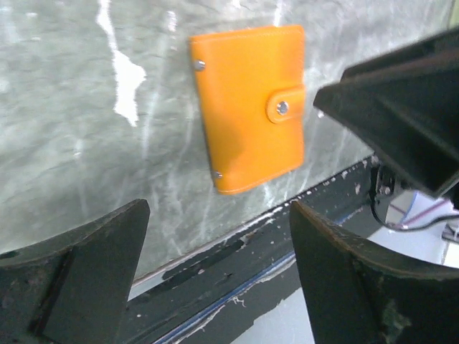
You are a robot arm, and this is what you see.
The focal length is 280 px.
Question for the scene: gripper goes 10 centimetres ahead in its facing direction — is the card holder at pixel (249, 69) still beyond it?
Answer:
No.
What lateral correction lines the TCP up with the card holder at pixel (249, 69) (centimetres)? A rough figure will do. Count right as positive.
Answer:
1
